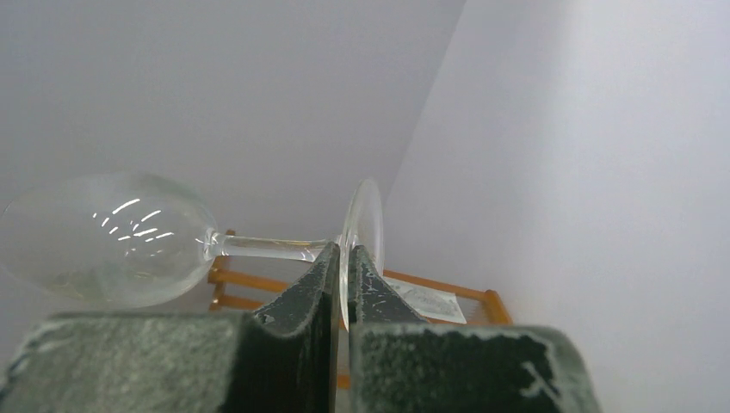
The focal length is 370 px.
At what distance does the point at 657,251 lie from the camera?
1.721ft

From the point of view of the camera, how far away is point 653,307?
0.534 m

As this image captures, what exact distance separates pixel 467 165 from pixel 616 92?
269 millimetres

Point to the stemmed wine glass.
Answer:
(112,237)

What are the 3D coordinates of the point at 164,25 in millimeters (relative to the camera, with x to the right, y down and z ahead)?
(-253, -233, 467)

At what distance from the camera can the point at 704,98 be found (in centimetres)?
47.4

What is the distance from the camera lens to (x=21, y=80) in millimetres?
425

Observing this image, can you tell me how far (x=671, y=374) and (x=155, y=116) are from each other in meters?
0.827

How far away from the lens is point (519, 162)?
0.656 m

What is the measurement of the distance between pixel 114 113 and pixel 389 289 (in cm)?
54.7

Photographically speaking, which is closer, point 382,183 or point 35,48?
point 35,48

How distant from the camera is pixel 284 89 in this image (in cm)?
60.4

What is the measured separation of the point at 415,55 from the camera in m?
0.717

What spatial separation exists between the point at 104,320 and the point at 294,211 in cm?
71.7

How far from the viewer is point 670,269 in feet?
1.694

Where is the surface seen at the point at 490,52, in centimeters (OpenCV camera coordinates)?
(23.0, -28.5, 67.2)

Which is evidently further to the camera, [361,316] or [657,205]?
[657,205]

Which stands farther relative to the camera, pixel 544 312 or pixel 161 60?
pixel 544 312
